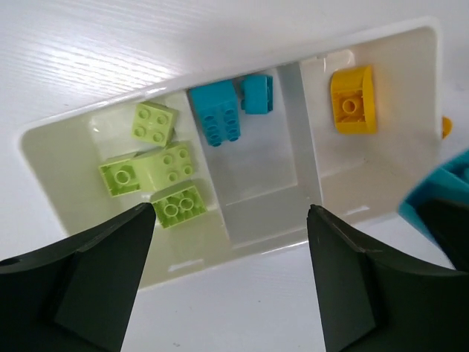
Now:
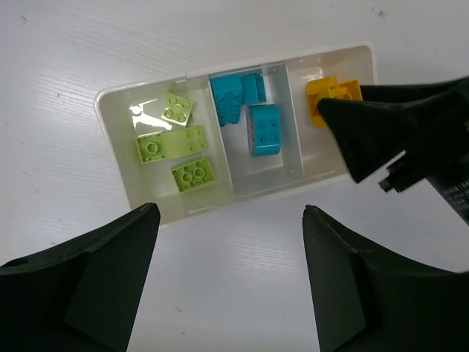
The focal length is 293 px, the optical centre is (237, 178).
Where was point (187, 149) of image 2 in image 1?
[167, 178]
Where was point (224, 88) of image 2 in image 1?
[210, 103]
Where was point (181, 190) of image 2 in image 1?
[165, 225]
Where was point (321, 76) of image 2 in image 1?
[353, 63]
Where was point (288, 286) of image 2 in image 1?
[302, 318]
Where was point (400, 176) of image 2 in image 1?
moved
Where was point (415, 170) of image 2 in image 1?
moved
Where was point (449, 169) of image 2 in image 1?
moved
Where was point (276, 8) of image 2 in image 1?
out of view
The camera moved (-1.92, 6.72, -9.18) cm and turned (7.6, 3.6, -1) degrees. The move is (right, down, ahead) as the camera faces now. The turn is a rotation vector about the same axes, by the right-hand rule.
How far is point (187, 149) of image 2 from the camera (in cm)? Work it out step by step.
Same point in image 1: (167, 178)
Lens distortion: small
Without the rotation = (167, 178) rotated by (-7.6, -3.6, 1) degrees = (146, 216)
Disparity in y = 216 − 149 = 67 px
Pixels from centre = 216 − 178 = 38 px
Depth = (focal length × move down − pixels from centre × move ahead) ÷ disparity = (293 × 6.72 − 38 × (-9.18)) ÷ 67 = (1968.96 − (-348.84)) ÷ 67 = 2317.8 ÷ 67 = 34.6 cm
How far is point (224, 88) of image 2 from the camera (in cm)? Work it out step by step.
Same point in image 1: (210, 103)
Lens distortion: small
Without the rotation = (210, 103) rotated by (-7.6, -3.6, 1) degrees = (193, 142)
Disparity in y = 142 − 88 = 54 px
Pixels from centre = 142 − 178 = -36 px
Depth = (focal length × move down − pixels from centre × move ahead) ÷ disparity = (293 × 6.72 − (-36) × (-9.18)) ÷ 54 = (1968.96 − 330.48) ÷ 54 = 1638.48 ÷ 54 = 30.3 cm
